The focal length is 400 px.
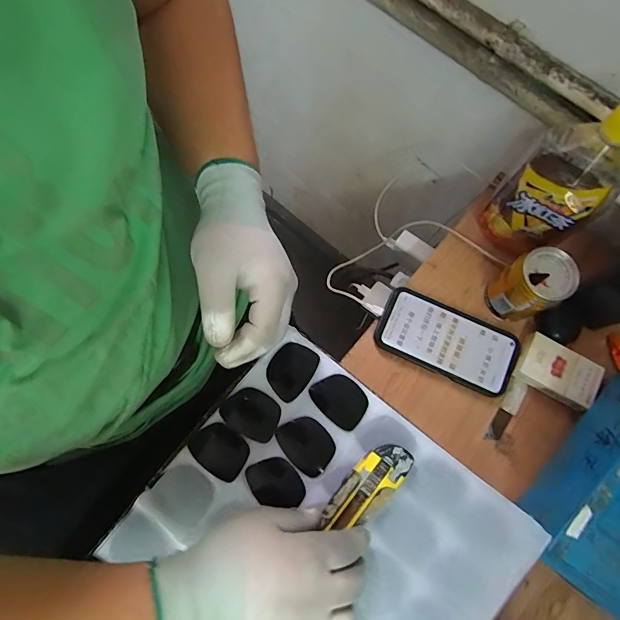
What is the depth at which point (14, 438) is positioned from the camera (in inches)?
11.37

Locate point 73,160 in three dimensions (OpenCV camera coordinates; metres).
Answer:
(-0.132, -0.083, 0.226)

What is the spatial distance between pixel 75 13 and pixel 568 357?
53.3cm

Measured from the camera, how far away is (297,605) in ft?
0.85

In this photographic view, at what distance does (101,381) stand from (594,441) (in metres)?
0.45

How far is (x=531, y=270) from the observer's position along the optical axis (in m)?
0.43

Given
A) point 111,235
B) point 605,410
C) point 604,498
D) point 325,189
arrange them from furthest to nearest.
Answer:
point 325,189
point 605,410
point 604,498
point 111,235

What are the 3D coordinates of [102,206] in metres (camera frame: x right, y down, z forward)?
(-0.130, -0.064, 0.252)

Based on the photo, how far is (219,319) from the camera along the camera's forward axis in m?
0.28

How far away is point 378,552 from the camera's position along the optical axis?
1.163 feet

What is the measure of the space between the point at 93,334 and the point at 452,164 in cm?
55.8

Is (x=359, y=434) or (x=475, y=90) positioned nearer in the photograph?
(x=359, y=434)

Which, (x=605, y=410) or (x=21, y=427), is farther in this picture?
(x=605, y=410)

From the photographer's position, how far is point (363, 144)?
74.4 centimetres

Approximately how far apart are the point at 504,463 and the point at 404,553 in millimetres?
176

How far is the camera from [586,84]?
1.342 feet

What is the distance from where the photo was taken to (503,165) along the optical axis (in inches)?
21.58

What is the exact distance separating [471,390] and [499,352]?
0.06 meters

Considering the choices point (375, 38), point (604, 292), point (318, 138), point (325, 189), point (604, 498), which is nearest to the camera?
point (604, 498)

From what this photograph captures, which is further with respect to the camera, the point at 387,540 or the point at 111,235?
the point at 387,540

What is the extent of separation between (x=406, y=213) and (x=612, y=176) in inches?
15.27

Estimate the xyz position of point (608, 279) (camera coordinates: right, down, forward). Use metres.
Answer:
(0.319, -0.032, 0.431)

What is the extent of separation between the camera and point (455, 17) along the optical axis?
0.43 metres
